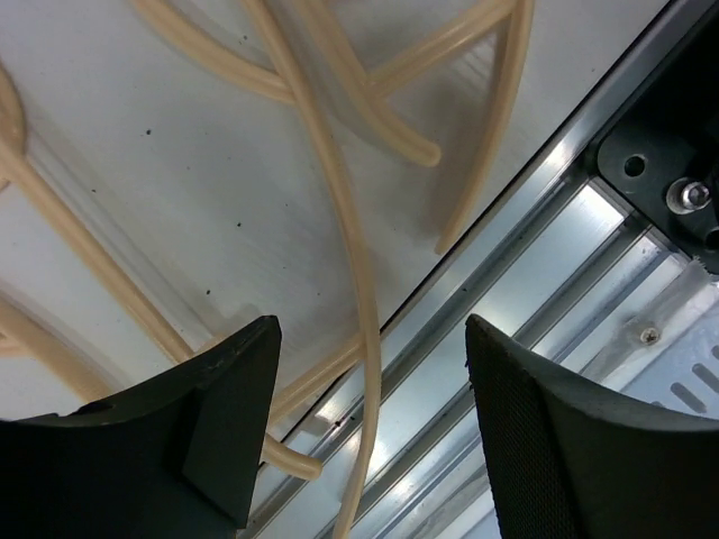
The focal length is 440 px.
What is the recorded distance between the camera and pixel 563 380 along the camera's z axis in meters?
0.090

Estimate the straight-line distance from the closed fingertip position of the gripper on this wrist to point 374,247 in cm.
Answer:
3.7

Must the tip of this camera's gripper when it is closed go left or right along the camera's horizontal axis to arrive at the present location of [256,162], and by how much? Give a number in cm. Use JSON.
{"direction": "left", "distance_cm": 4.3}

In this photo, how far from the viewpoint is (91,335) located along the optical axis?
0.187 meters

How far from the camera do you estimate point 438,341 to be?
18.0 centimetres

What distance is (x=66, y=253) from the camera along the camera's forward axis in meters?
0.179

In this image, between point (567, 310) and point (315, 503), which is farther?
point (315, 503)

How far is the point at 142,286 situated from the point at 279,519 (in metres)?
0.123

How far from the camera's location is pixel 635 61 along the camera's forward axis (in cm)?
15.3

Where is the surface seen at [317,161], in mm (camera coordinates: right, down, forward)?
(-18, -42, 167)

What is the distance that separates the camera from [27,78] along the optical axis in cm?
16.5

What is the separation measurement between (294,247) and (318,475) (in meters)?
0.097

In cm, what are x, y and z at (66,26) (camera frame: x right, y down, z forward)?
(-11.0, -9.0, 16.0)

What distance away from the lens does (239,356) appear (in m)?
0.107

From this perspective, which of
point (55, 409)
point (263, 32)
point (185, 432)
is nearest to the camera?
point (185, 432)

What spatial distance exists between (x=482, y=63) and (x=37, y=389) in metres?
0.230

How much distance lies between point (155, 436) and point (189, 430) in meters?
0.012

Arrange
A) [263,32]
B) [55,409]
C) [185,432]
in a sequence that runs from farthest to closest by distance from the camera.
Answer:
[55,409]
[263,32]
[185,432]

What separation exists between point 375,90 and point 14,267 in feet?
0.543

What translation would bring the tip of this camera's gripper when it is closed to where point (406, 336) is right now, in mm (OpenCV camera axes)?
(16, 8, 31)

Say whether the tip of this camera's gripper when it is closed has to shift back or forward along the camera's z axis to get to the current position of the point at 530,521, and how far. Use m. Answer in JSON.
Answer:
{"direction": "back", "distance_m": 0.063}

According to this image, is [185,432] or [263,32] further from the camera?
[263,32]

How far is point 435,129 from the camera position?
16.2 cm

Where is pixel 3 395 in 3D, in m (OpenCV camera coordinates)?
(-0.162, 0.056, 0.195)

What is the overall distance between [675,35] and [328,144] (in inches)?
4.98

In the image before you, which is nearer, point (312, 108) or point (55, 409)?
point (312, 108)

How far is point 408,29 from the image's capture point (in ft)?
0.506
